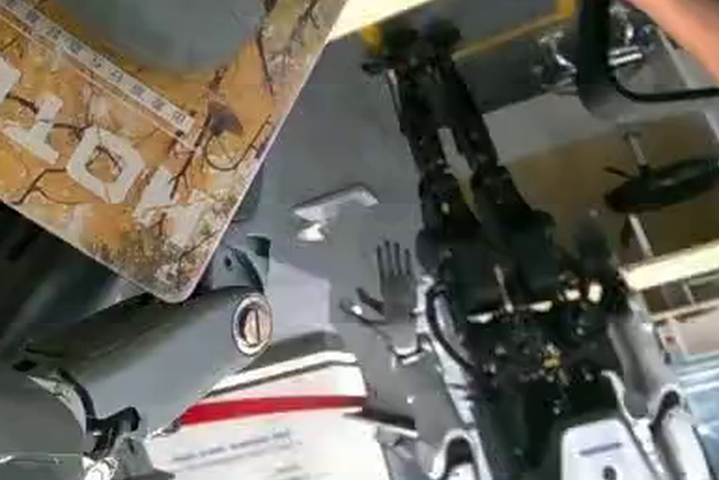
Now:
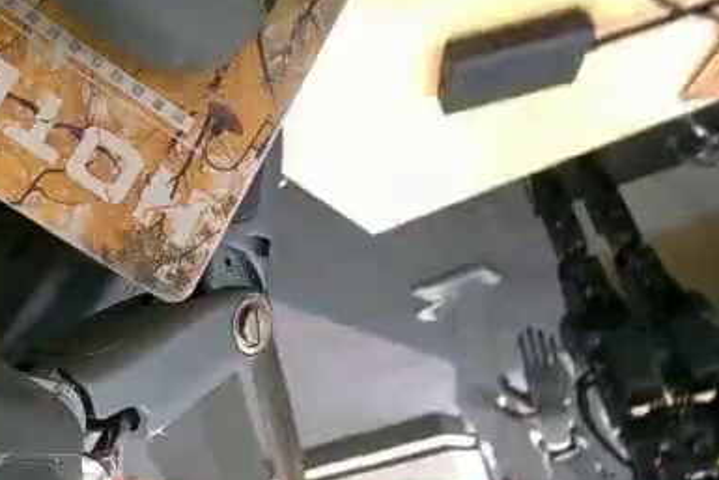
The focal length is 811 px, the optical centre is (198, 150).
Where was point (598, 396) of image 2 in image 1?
[445, 305]
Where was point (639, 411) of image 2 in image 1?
[481, 319]
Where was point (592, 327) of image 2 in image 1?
[445, 241]
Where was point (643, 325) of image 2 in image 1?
[493, 242]
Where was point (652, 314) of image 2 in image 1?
[502, 232]
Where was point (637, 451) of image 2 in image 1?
[475, 354]
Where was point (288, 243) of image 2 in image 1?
hidden
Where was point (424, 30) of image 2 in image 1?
out of view
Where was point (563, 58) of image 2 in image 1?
out of view
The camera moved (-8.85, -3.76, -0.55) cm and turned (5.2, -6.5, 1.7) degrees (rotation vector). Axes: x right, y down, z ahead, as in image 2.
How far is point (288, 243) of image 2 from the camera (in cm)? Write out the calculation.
In image 1: hidden, so can't triangulate
Depth ≈ 290.5 cm
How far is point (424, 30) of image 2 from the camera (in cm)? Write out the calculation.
In image 1: out of view, so can't triangulate
Depth ≈ 40.2 cm
